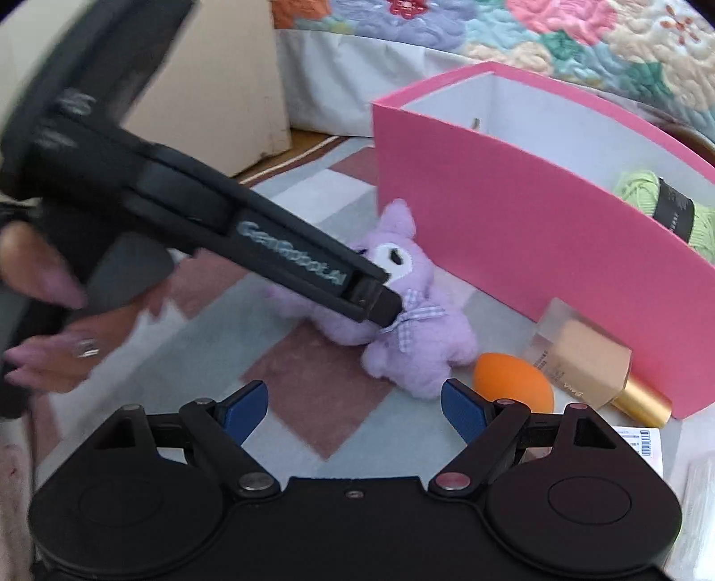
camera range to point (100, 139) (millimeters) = 61
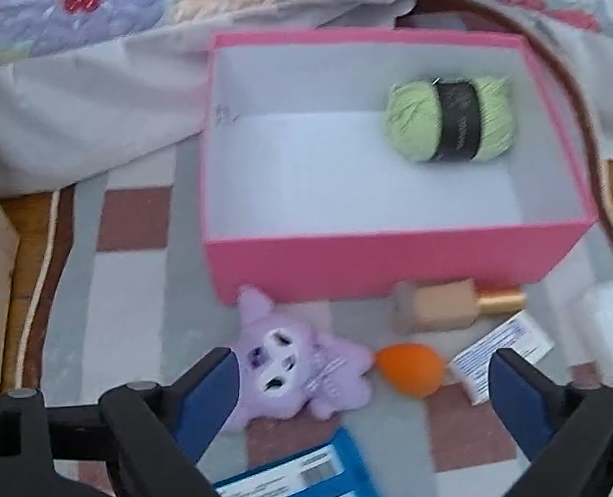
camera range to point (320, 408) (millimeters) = 379
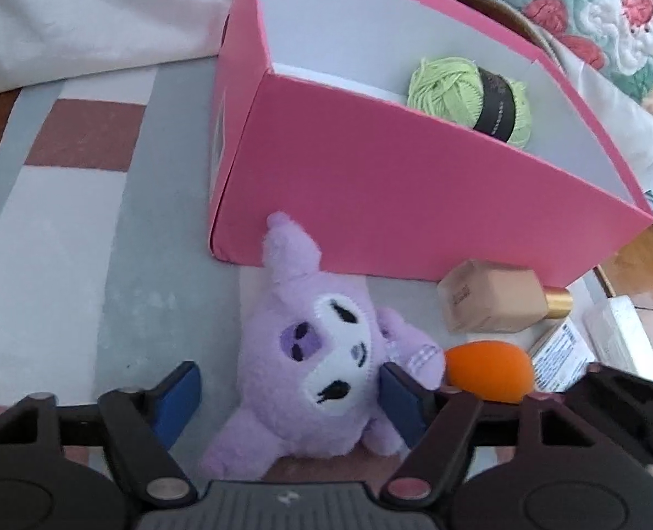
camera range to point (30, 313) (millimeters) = 142
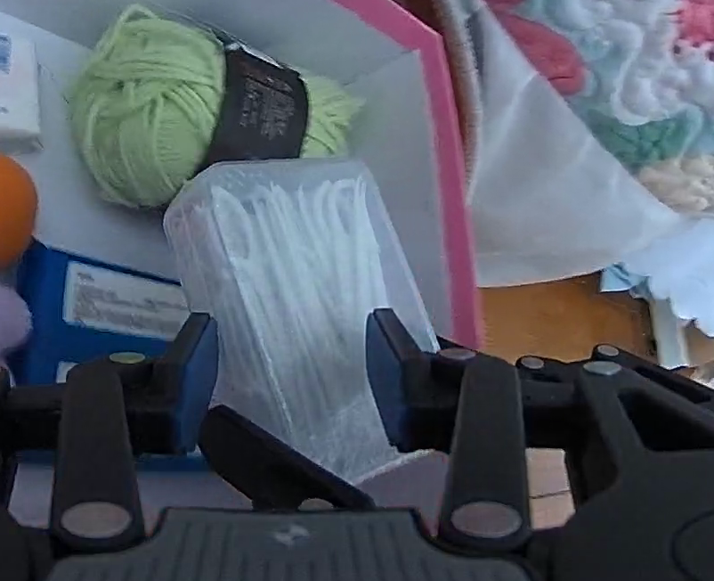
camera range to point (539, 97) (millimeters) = 308
